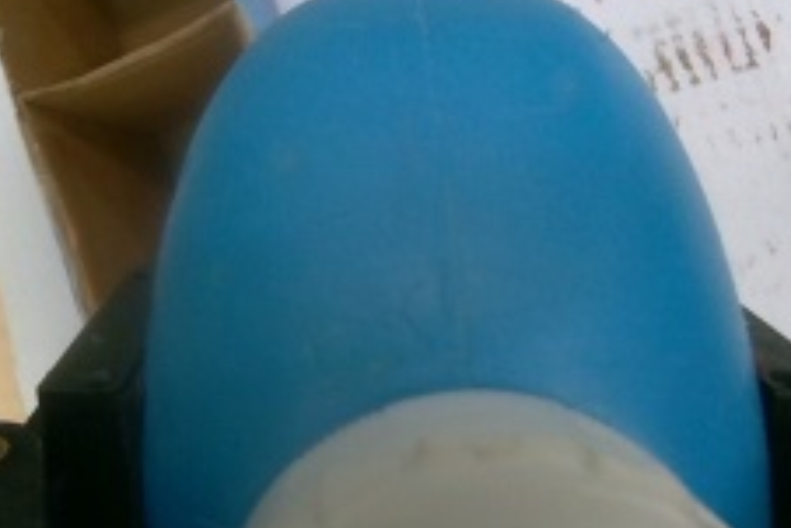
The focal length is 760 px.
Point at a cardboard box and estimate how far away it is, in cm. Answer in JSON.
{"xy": [113, 15], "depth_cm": 45.9}
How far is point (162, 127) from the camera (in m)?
0.43
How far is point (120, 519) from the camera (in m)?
0.08
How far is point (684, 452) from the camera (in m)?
0.07
